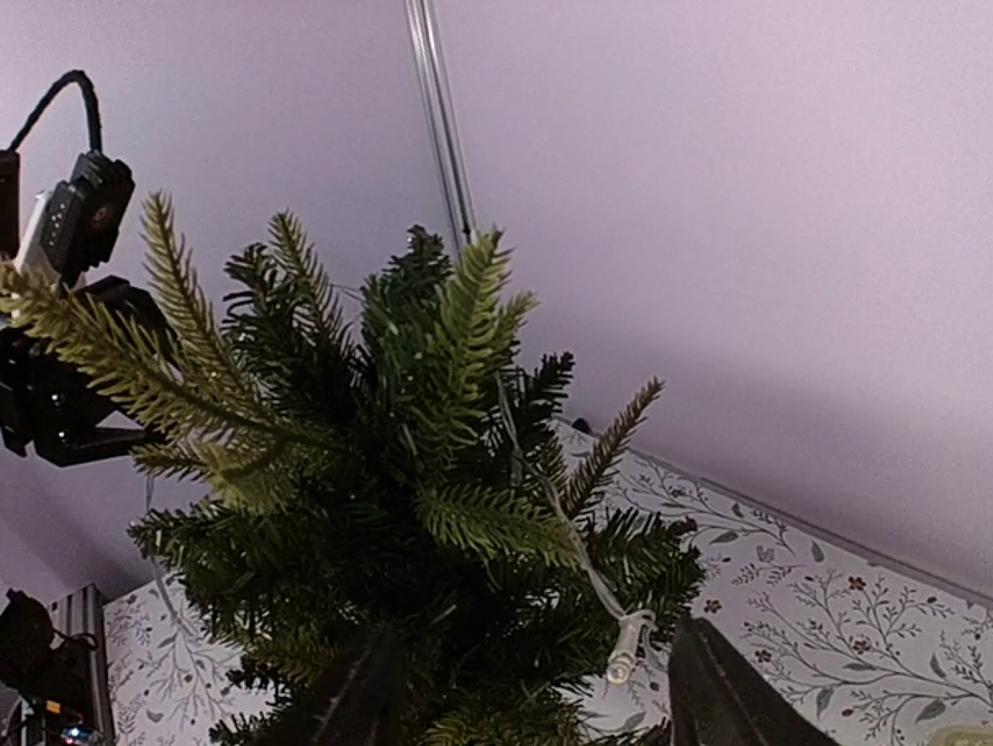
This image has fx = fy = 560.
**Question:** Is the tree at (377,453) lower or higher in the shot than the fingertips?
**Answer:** higher

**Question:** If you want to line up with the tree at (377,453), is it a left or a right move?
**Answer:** left

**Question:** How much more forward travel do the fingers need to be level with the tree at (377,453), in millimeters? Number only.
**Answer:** 94

